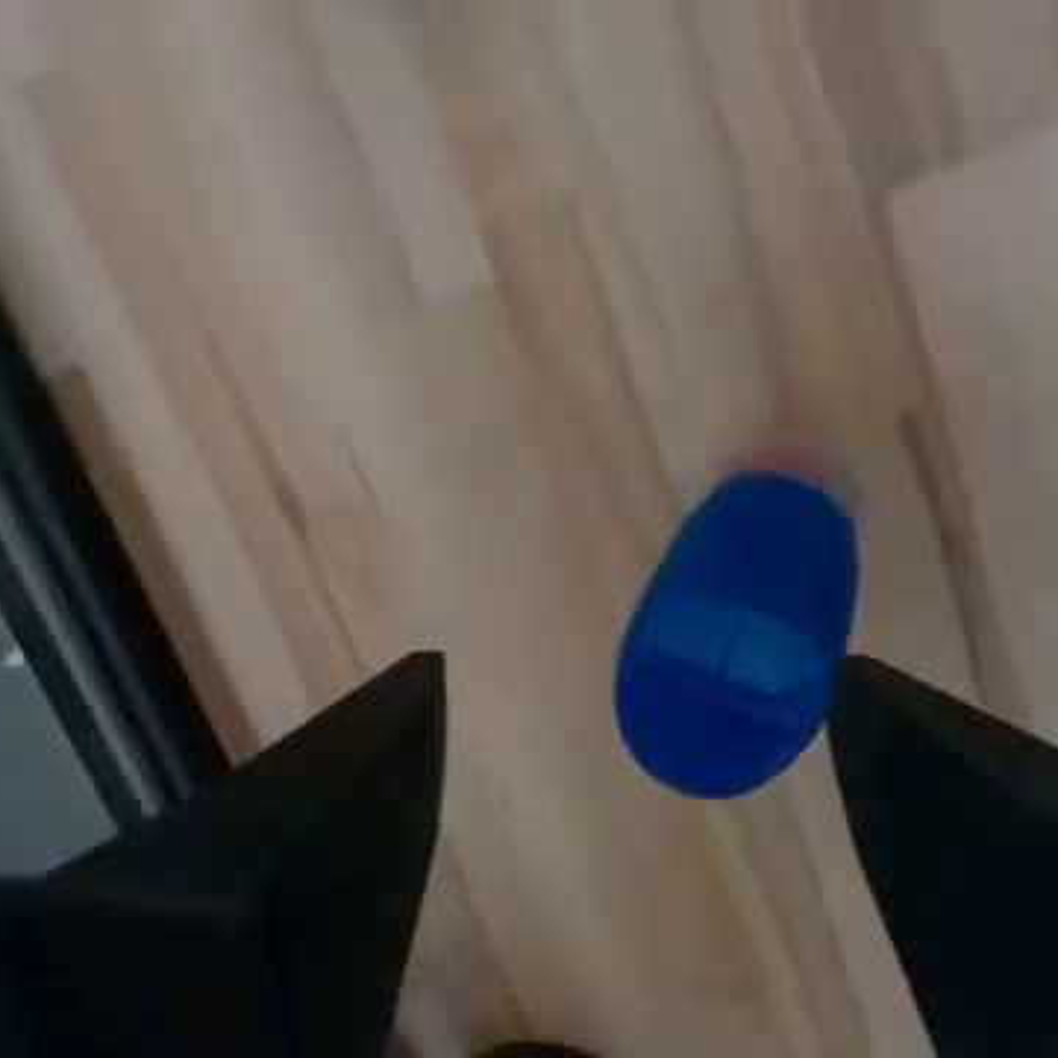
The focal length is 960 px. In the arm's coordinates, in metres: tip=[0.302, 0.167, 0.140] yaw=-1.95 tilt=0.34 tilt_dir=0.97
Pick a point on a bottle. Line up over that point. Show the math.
Bottle: pixel (736, 633)
Spot straight below the gripper: (754, 544)
Error right in the image ~ -0.001 m
Error up in the image ~ -0.013 m
Image right, in the arm's axes = (cos(yaw), sin(yaw)) = (cos(-1.95), sin(-1.95)) = (-0.370, -0.929)
Image up, in the arm's axes = (-sin(yaw), cos(yaw)) = (0.929, -0.370)
Move = error right * image right + error up * image up = -0.001 * (-0.370, -0.929) + (-0.013) * (0.929, -0.370) = (-0.012, 0.006) m
Target = tip + move = (0.302, 0.167) + (-0.012, 0.006) = (0.290, 0.173) m
Distance to move = sqrt((-0.012)**2 + 0.006**2) = 0.013 m
Lined up before the move (within 0.02 m)? 0.013 < 0.02, so yes
